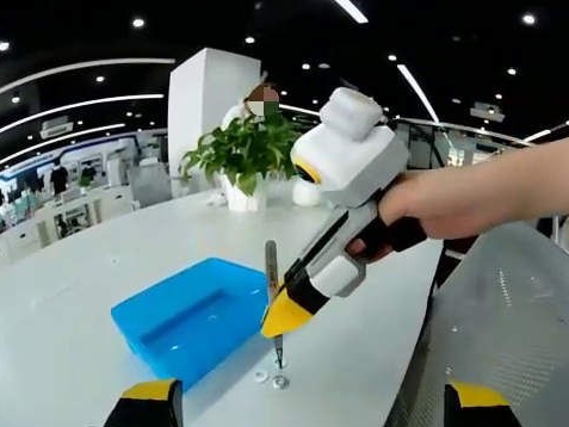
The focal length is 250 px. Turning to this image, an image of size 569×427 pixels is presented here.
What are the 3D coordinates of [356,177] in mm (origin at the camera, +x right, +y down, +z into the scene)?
(46, -25, 161)

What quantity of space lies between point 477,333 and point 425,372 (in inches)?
2.87

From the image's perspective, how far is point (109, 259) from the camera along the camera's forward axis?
49.4 cm

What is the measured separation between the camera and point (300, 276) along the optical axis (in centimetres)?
18.6

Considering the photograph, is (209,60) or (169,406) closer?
(169,406)

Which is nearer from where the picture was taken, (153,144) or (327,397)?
(327,397)

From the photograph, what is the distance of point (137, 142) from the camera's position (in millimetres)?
4587

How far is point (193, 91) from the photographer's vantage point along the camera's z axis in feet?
8.90

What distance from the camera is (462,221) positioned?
6.01 inches

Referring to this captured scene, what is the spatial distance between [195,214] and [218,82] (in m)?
2.56

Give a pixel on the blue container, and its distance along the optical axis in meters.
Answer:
(189,316), 0.290 meters

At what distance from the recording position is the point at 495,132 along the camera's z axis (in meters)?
3.41

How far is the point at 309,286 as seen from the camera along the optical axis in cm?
17.4

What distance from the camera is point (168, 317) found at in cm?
27.7

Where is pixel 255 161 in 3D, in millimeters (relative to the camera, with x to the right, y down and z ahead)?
(-85, -154, 732)

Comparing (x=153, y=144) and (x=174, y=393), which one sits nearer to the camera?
(x=174, y=393)

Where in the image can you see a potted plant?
(243,149)

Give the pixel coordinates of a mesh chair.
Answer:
(540, 347)

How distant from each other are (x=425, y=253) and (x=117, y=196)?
2.65 m

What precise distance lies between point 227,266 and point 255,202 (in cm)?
50.1
